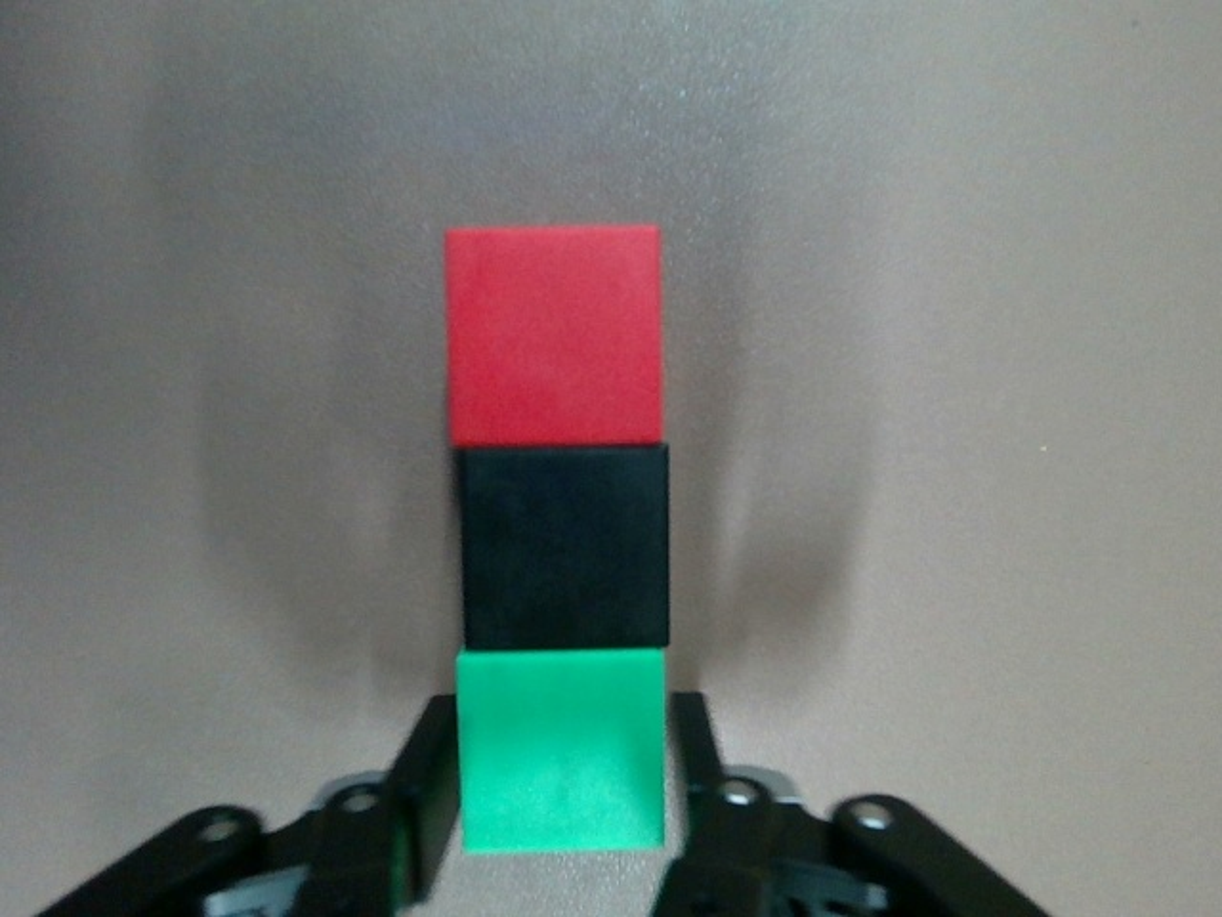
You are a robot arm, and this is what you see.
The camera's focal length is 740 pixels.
Query: How wide do my fingers need to spread to hold the green cube located at (562, 726)? I need it in inches. Leave out the unit.
Result: 1.3
